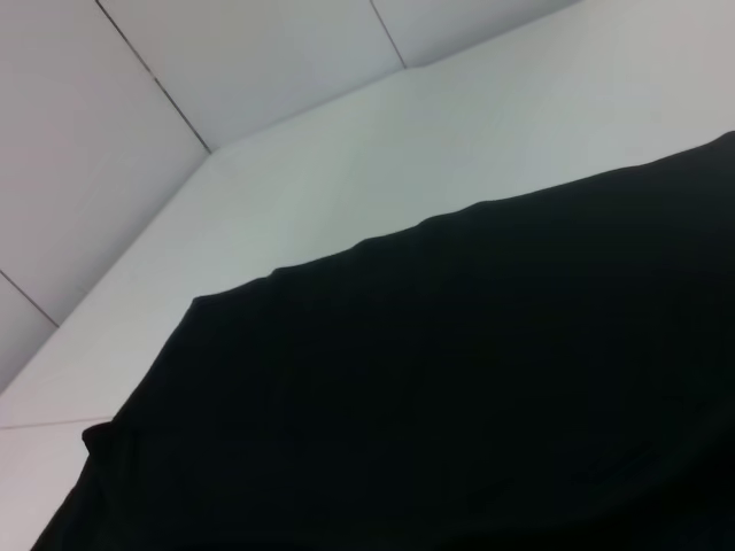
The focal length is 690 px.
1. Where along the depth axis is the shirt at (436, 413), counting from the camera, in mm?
Maybe 418 mm.
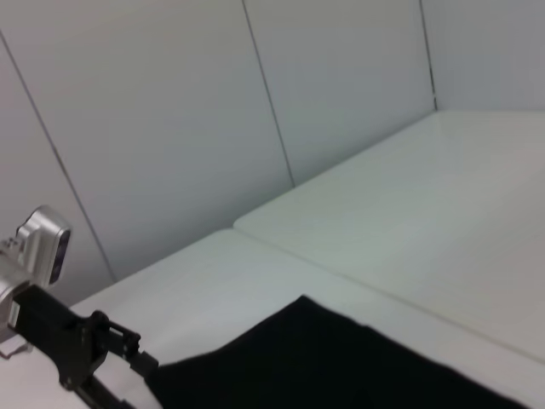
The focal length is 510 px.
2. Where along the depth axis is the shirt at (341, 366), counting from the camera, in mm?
Maybe 515 mm.
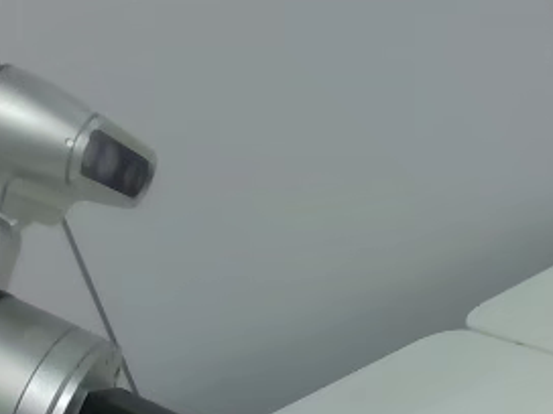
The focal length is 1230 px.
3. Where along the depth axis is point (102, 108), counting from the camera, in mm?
Maybe 830 mm.
